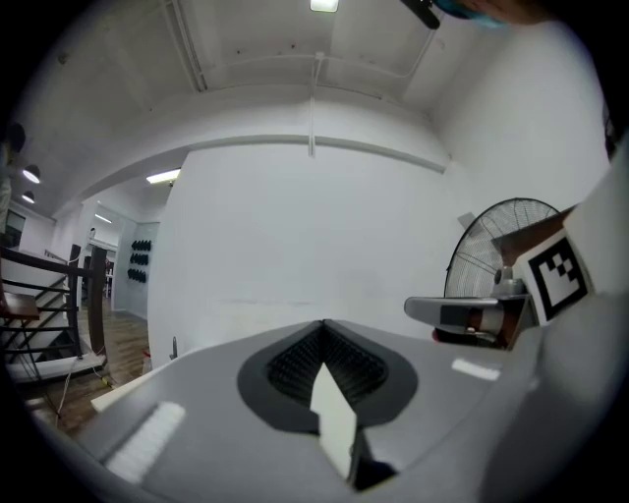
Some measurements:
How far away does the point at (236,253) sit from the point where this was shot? 0.728 meters
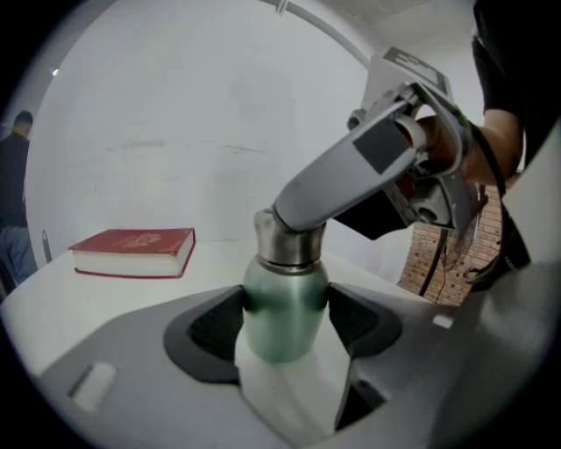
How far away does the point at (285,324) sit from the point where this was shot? 0.091 meters
